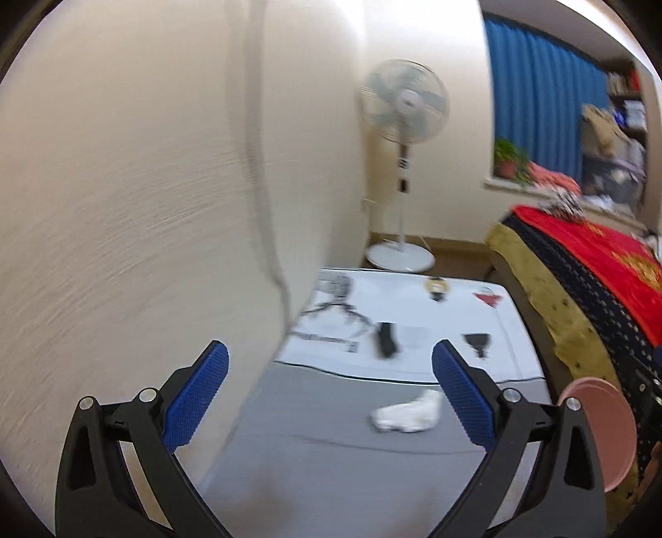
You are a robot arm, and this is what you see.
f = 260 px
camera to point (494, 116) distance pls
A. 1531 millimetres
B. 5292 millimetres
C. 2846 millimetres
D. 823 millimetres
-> A
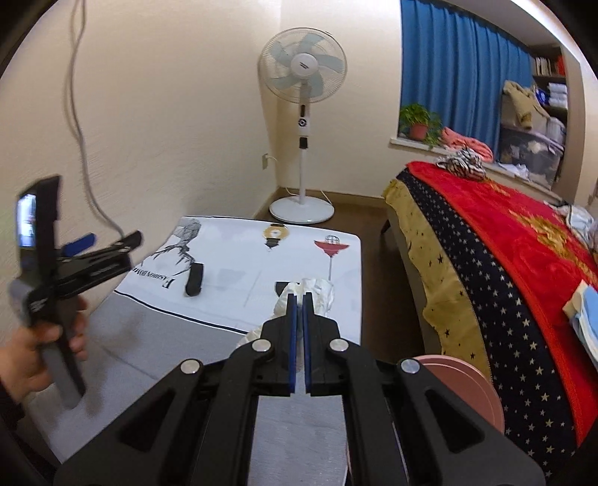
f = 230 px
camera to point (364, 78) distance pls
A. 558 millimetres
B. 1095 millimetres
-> B
